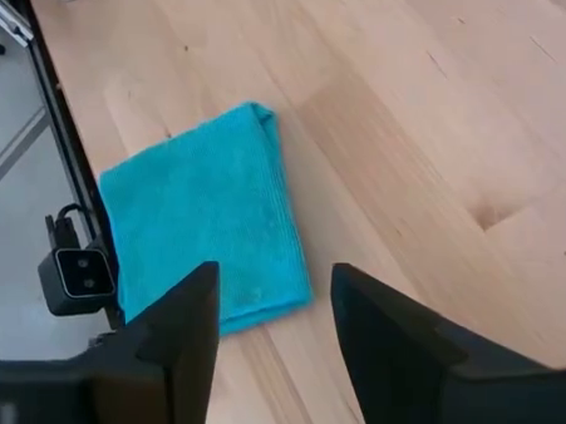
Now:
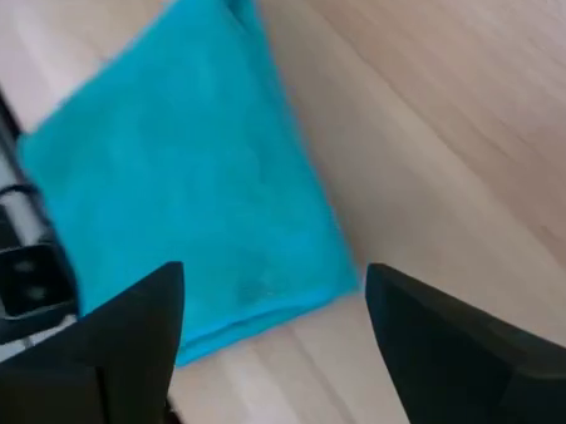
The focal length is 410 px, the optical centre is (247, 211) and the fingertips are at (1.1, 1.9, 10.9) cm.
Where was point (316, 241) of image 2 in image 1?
[290, 267]
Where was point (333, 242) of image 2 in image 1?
[299, 268]
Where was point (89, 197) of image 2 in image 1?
[142, 222]
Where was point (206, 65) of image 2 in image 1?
[240, 154]
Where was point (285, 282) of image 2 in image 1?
[267, 293]
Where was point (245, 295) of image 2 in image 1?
[239, 300]
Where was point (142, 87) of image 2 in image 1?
[196, 160]
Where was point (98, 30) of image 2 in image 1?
[167, 115]
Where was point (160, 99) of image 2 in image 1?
[206, 169]
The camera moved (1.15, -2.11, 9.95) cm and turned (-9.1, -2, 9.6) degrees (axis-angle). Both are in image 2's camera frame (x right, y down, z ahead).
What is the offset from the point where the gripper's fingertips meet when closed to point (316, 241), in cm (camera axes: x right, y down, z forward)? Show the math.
Match in image 1: (290, 267)
Lens distortion: small
Corrected for the turn = (290, 267) rotated by (9.1, 2, -9.6) degrees = (307, 193)
Disparity in y = 193 - 241 = -48 px
Pixels from centre = 193 - 211 = -18 px
Depth = (focal length * move down - pixels from centre * move ahead) / disparity = (410 * (-2.11) - (-18) * 9.95) / (-48) = (-865.1 - (-179.1)) / (-48) = -686 / (-48) = 14.3 cm
Right of the camera = (x - centre x) * depth / focal length = (316 - 247) * 14.3 / 410 = 2.4 cm
Down from the camera = (y - centre y) * depth / focal length = (241 - 211) * 14.3 / 410 = 1.0 cm
From the fingertips = (right, down, depth) - fingertips = (2.4, 1.0, 14.3) - (1.1, 1.9, 10.9) = (1.3, -0.9, 3.4) cm
Between the fingers? no
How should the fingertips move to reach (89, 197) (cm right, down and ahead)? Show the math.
Match in image 1: (142, 222)
Lens distortion: small
Corrected for the turn = (142, 222) rotated by (9.1, 2, -9.6) degrees = (154, 173)
Disparity in x = 154 - 89 = 65 px
Pixels from centre = 154 - 247 = -93 px
Depth = (focal length * move right - pixels from centre * move ahead) / disparity = (410 * 1.15 - (-93) * 9.95) / 65 = (471.5 - (-925.35)) / 65 = 1396.85 / 65 = 21.5 cm
Right of the camera = (x - centre x) * depth / focal length = (89 - 247) * 21.5 / 410 = -8.3 cm
Down from the camera = (y - centre y) * depth / focal length = (197 - 211) * 21.5 / 410 = -0.7 cm
From the fingertips = (right, down, depth) - fingertips = (-8.3, -0.7, 21.5) - (1.1, 1.9, 10.9) = (-9.4, -2.6, 10.6) cm
Between the fingers? no
